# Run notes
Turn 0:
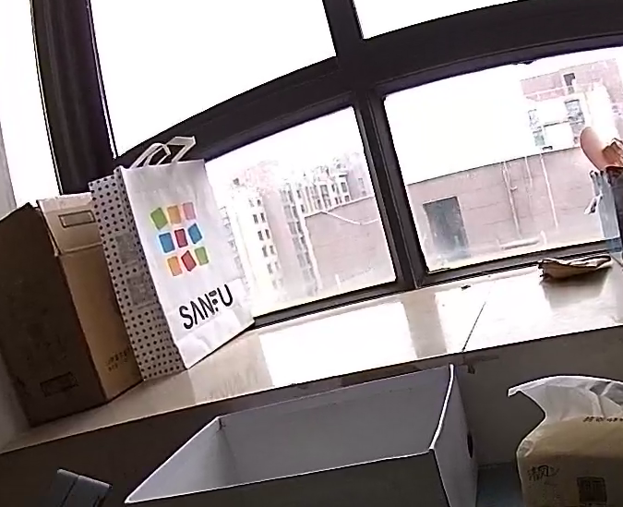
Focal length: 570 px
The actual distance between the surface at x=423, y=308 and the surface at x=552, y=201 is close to 39.3 cm.
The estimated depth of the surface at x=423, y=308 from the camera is 88.1 cm.
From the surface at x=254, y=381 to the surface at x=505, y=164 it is 66.9 cm.
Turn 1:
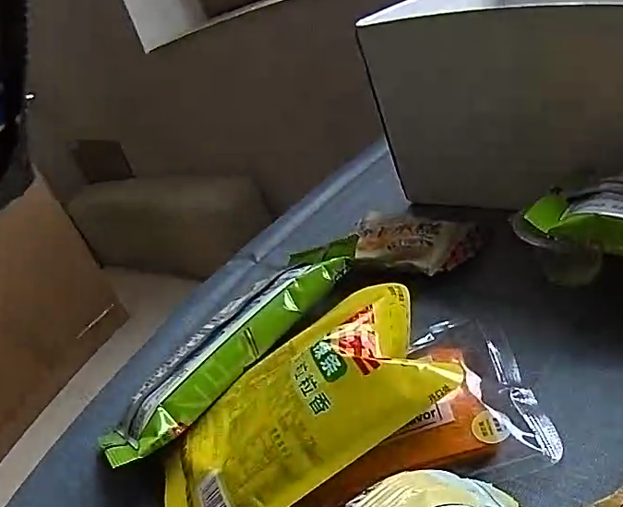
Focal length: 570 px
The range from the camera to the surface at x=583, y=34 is 22.7 cm.
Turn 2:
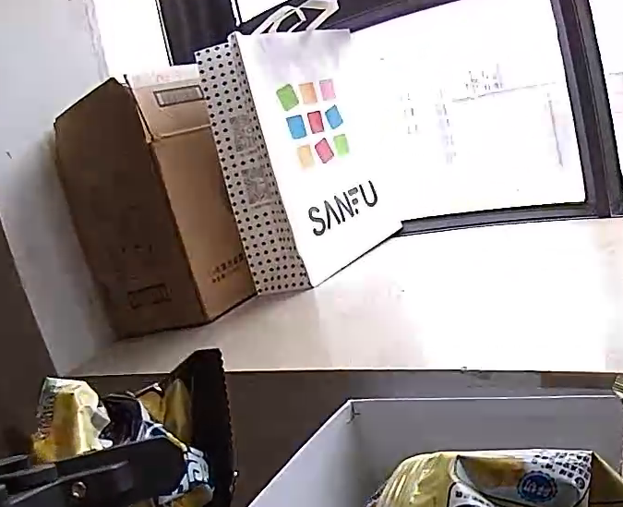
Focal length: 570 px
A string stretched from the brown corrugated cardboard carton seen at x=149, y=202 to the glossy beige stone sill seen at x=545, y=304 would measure 56.3 cm.
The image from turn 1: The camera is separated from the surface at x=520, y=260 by 26.8 cm.
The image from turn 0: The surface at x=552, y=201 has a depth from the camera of 105.3 cm.
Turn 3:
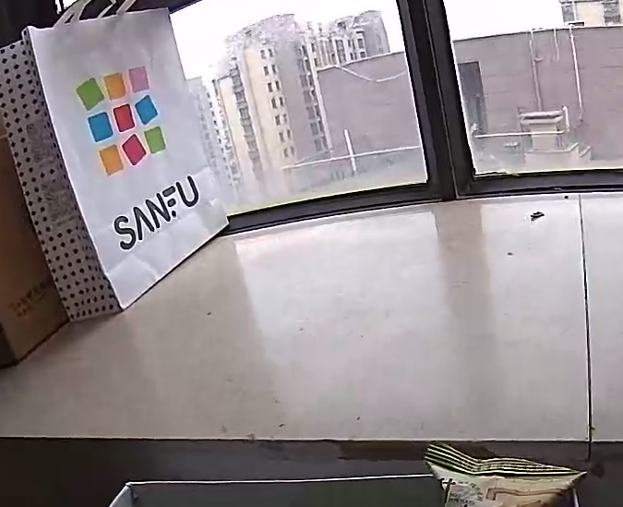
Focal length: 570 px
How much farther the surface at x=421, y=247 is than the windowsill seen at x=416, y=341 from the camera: 20.6 cm.
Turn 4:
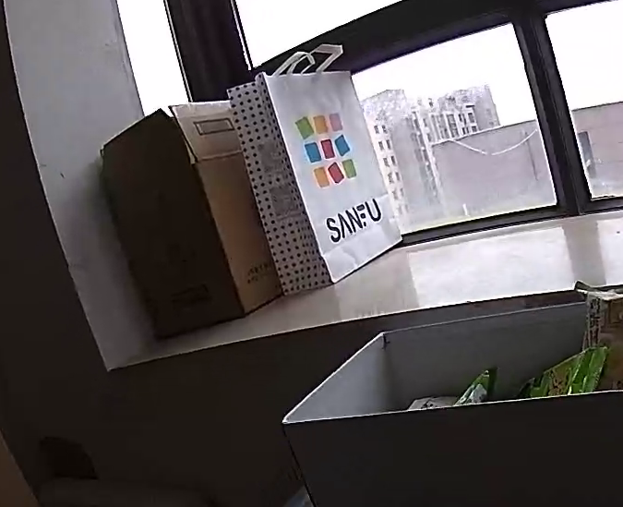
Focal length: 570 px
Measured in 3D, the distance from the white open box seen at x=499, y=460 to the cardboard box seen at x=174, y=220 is 77.5 cm.
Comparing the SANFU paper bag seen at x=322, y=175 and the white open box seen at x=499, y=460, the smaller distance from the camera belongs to the white open box.
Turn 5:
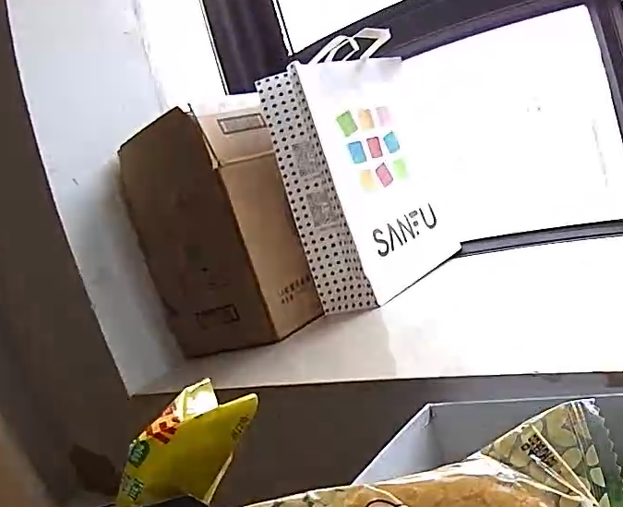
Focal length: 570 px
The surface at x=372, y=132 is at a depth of 94.4 cm.
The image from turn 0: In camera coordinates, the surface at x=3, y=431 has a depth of 97.6 cm.
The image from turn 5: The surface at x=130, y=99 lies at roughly 101.6 cm from the camera.
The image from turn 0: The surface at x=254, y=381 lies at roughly 72.9 cm from the camera.
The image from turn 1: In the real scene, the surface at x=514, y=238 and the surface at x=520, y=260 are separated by 2.1 cm, point to point.
